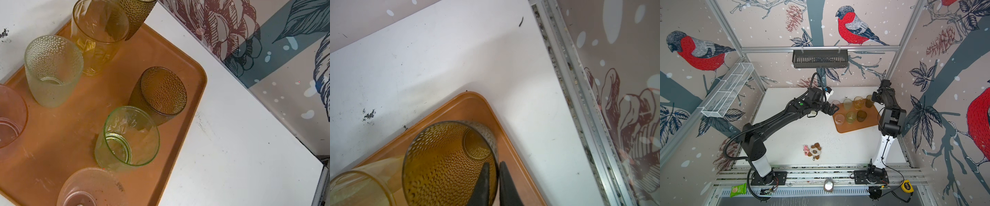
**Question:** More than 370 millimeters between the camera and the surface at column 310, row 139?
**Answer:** yes

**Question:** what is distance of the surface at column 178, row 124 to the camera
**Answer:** 441 millimeters

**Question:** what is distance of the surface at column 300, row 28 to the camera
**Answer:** 529 millimeters

